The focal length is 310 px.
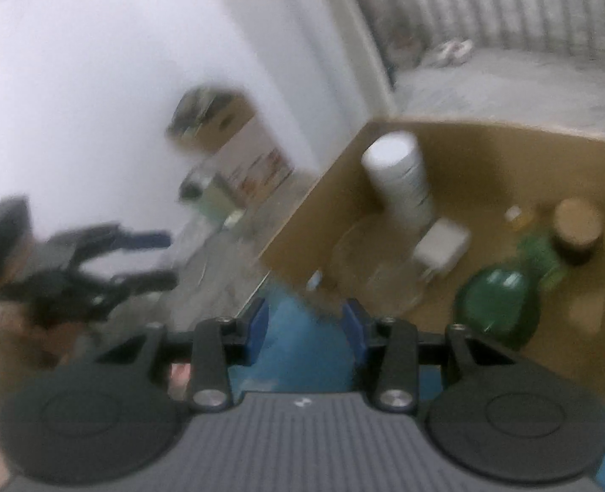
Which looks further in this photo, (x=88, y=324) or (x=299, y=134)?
(x=299, y=134)

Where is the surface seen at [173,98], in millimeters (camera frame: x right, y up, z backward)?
(-648, 735, -1363)

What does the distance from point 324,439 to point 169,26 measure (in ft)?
5.144

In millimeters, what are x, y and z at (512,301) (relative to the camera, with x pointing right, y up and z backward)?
(165, -46, -206)

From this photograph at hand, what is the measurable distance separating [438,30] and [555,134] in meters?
2.144

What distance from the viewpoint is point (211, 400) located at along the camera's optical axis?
0.186 feet

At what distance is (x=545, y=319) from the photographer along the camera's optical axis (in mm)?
220

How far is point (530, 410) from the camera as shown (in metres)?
0.043

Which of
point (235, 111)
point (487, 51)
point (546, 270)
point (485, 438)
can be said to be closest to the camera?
point (485, 438)

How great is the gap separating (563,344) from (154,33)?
1.747 metres

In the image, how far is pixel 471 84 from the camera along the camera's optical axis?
132.5cm

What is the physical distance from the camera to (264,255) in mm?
287

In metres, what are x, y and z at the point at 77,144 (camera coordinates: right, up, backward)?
(-1.081, 0.472, -1.166)

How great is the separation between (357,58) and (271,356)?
3.670 ft

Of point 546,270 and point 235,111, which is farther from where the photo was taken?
point 235,111

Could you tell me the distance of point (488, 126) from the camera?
25.3 cm

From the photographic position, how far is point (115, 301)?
0.707ft

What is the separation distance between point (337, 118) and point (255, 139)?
36.9 cm

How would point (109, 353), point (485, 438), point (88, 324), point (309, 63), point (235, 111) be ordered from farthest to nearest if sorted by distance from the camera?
point (235, 111) > point (309, 63) > point (88, 324) > point (109, 353) > point (485, 438)

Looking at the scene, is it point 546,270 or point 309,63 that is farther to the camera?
point 309,63

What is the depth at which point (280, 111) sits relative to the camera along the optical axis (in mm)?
1170

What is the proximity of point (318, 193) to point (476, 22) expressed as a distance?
2082mm

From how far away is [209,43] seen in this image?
1.048 m
